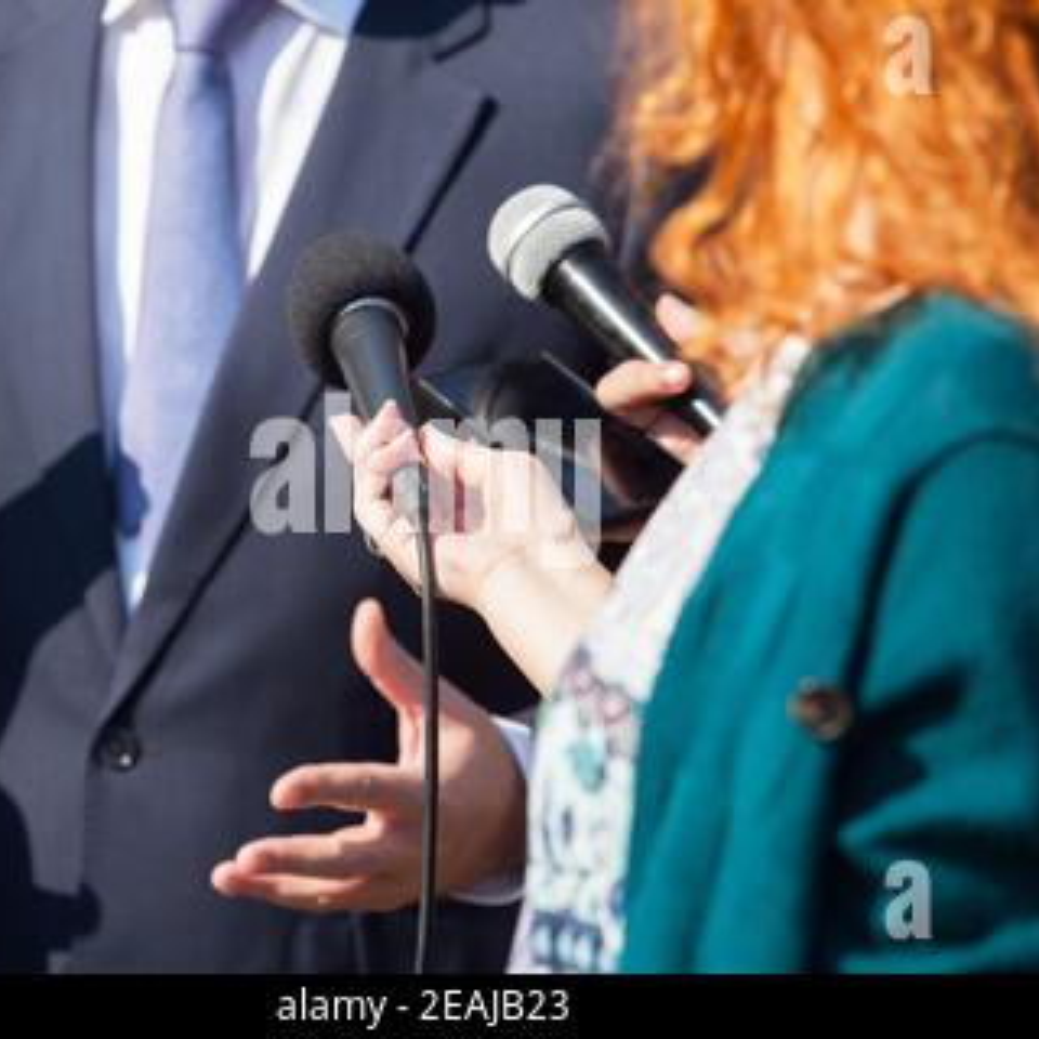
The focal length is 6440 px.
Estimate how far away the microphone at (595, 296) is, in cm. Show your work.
Opposite edges: (502, 202), (721, 420)
True size parallel to the image plane ≈ 20.6 cm
Size in the image = √((721 − 502)² + (420 − 202)²) = 309 px
Distance = focal length × true size ÷ size in the image = 6440 × 20.6 ÷ 309 = 429.3 cm
